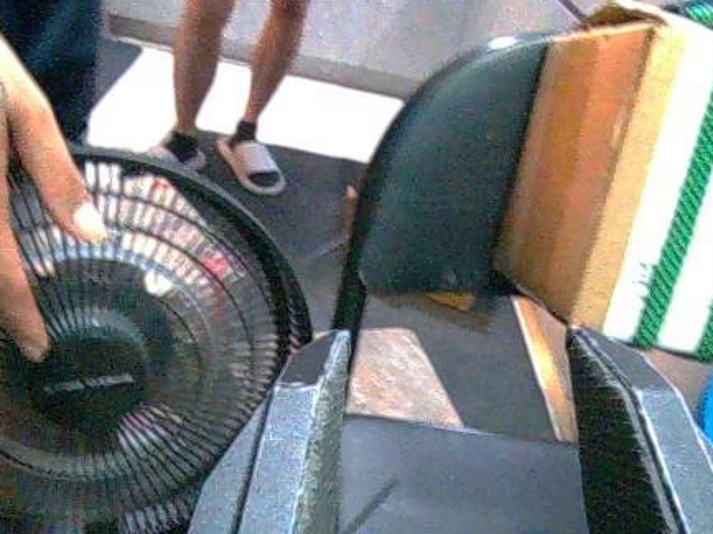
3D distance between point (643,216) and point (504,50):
14.9 cm
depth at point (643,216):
34.3 cm
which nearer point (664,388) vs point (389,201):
point (664,388)
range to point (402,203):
43.9 cm
